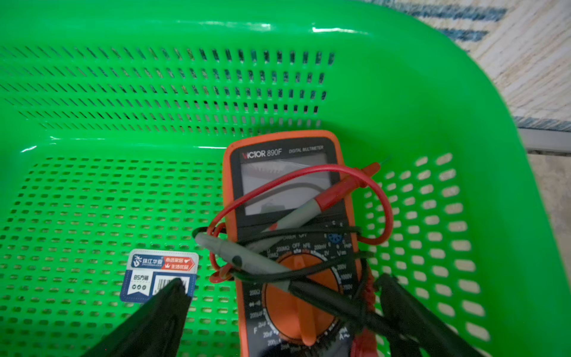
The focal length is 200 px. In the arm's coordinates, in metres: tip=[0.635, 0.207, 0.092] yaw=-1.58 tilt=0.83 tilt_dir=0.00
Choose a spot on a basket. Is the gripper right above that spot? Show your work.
Basket: pixel (123, 200)
Spot straight below the gripper: (283, 291)
Gap right in the image ≈ -0.140 m
Gap up in the image ≈ 0.056 m
Image right, in the arm's axes = (cos(yaw), sin(yaw)) = (cos(-1.58), sin(-1.58)) = (-0.009, -1.000)
Image up, in the arm's axes = (-sin(yaw), cos(yaw)) = (1.000, -0.009)
Move = gap right × image right + gap up × image up = -0.140 × (-0.009, -1.000) + 0.056 × (1.000, -0.009) = (0.057, 0.139) m
Goal = tip + move = (0.635, 0.207) + (0.057, 0.139) = (0.692, 0.346) m
Length of the move = √(0.057² + 0.139²) = 0.150 m
Lined up (within 0.02 m)? 0.150 ≥ 0.02, so no
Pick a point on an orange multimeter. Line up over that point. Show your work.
Orange multimeter: pixel (287, 191)
Spot straight below the gripper: (283, 291)
Gap right in the image ≈ 0.003 m
Gap up in the image ≈ 0.050 m
Image right, in the arm's axes = (cos(yaw), sin(yaw)) = (cos(-1.58), sin(-1.58)) = (-0.009, -1.000)
Image up, in the arm's axes = (-sin(yaw), cos(yaw)) = (1.000, -0.009)
Move = gap right × image right + gap up × image up = 0.003 × (-0.009, -1.000) + 0.050 × (1.000, -0.009) = (0.050, -0.003) m
Goal = tip + move = (0.635, 0.207) + (0.050, -0.003) = (0.685, 0.204) m
Length of the move = √(0.050² + (-0.003)²) = 0.050 m
Already lined up (within 0.02 m)? 0.050 ≥ 0.02, so no
